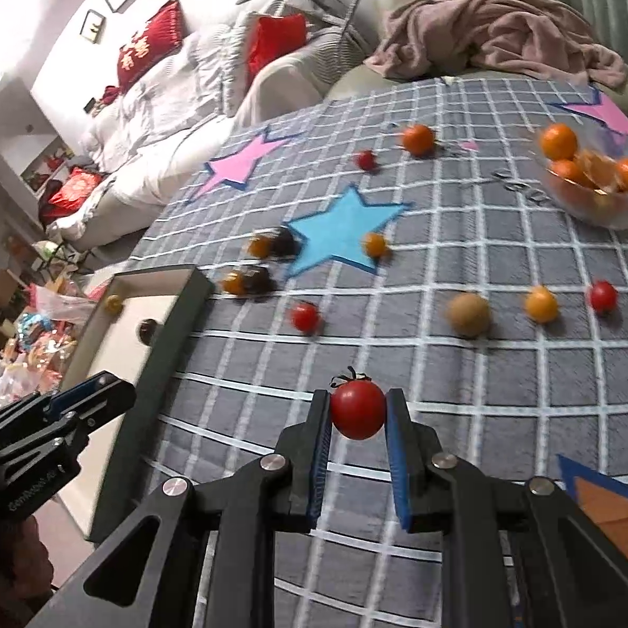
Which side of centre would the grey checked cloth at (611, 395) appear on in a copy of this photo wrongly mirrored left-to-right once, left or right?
Left
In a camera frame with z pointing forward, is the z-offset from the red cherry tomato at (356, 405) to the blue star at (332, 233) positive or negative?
Positive
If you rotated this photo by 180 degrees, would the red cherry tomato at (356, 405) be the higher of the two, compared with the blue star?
Yes
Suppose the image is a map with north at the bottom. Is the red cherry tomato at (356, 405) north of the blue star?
Yes
